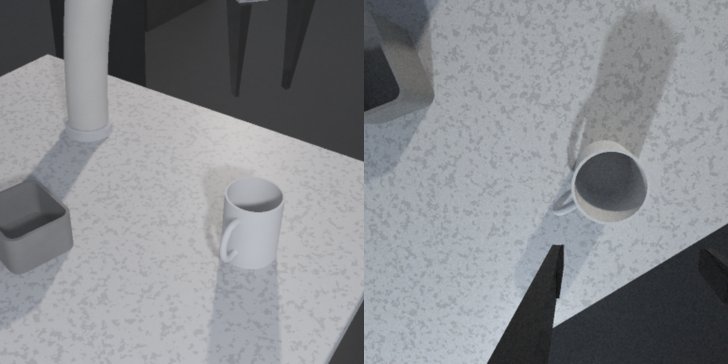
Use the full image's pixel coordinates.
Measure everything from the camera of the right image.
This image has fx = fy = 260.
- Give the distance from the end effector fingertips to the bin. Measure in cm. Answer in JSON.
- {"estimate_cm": 42.4}
